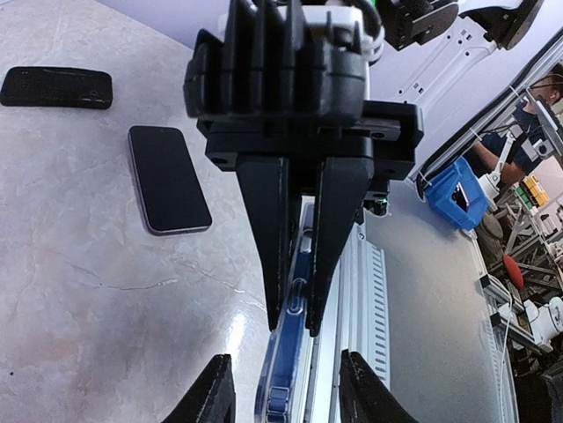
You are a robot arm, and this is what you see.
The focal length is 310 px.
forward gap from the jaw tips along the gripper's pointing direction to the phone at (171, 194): 0.226 m
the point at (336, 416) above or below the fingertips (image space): below
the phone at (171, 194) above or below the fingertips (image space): above
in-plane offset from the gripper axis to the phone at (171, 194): 0.117 m left and 0.033 m down
